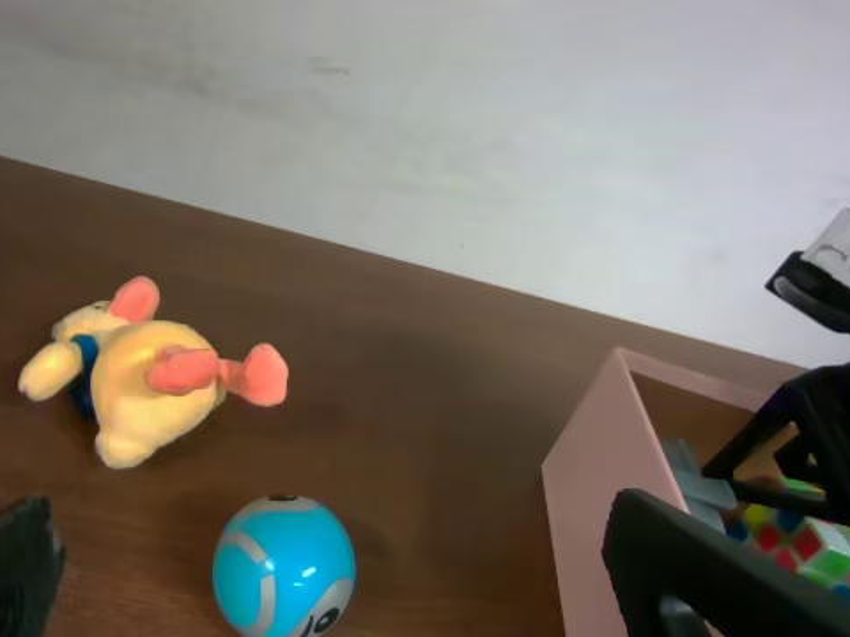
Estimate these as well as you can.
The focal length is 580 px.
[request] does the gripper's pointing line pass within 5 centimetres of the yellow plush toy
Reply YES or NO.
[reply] NO.
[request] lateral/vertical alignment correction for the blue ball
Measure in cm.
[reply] Left: 2.0 centimetres, down: 10.2 centimetres.
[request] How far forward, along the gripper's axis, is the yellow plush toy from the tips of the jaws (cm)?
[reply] 14.8 centimetres.
